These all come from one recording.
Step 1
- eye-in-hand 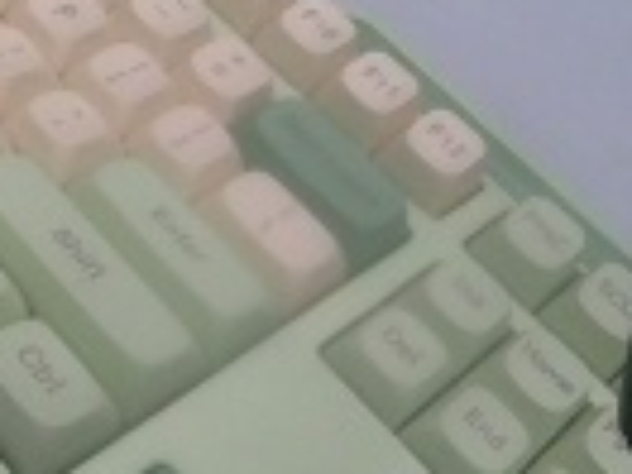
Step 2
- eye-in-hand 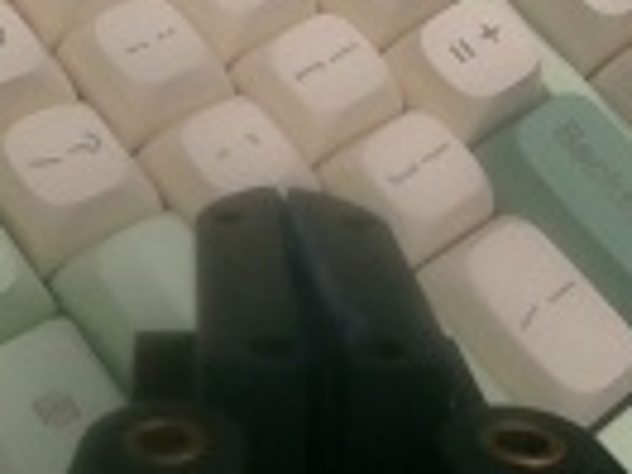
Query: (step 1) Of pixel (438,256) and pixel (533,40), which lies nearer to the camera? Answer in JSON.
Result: {"value": "pixel (438,256)"}
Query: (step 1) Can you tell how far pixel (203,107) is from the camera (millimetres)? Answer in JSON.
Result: {"value_mm": 204}
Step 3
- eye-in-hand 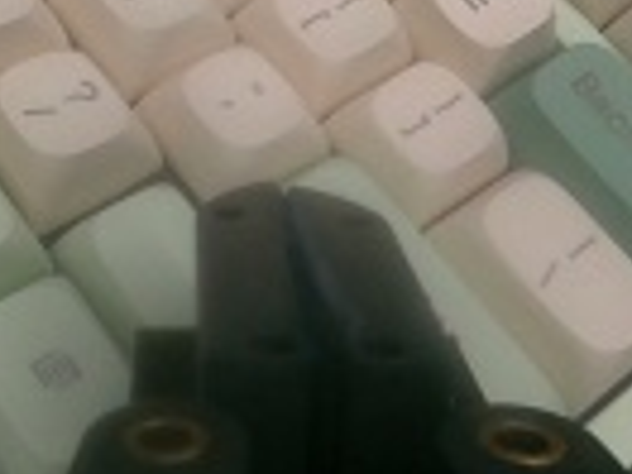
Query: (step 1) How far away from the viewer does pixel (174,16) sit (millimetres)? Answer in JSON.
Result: {"value_mm": 212}
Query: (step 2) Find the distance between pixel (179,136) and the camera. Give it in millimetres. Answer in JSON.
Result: {"value_mm": 127}
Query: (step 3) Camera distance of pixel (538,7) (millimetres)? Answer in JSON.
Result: {"value_mm": 138}
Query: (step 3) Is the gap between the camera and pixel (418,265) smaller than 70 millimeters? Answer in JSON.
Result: {"value": false}
